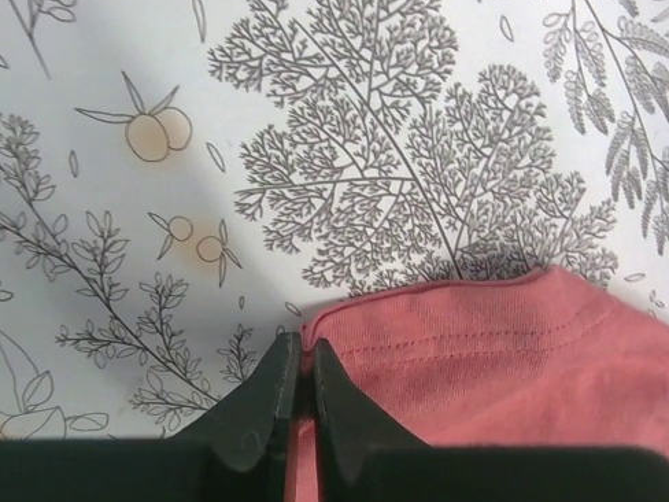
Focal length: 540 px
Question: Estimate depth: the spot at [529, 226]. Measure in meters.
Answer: 0.160 m

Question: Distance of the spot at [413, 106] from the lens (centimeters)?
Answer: 13.9 cm

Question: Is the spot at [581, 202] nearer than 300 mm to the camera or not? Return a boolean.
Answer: true

